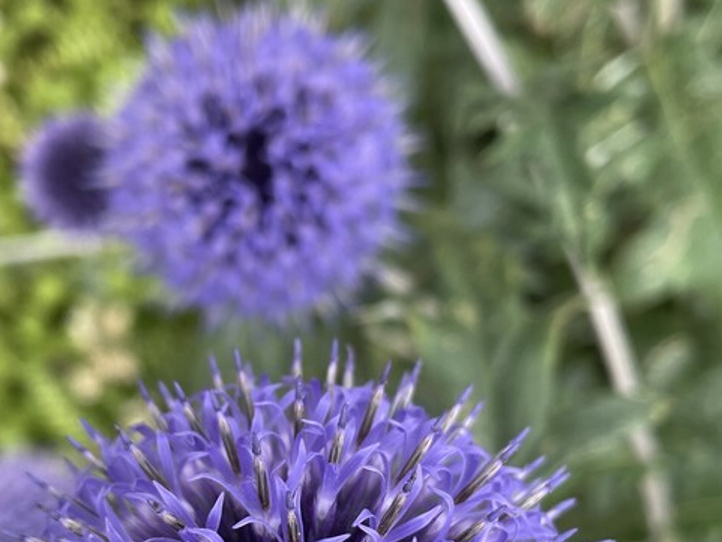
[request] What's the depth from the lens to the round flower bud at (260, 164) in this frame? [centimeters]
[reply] Estimated at 15.9cm.
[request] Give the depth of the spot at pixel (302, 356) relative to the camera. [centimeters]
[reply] I'd say 18.2cm.
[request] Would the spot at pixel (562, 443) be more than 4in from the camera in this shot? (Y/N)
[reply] Y
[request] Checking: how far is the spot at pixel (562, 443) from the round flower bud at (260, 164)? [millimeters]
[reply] Around 46mm, point to point.
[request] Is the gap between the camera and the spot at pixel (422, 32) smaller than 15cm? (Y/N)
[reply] N
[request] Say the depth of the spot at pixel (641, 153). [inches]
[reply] Close to 6.7in.
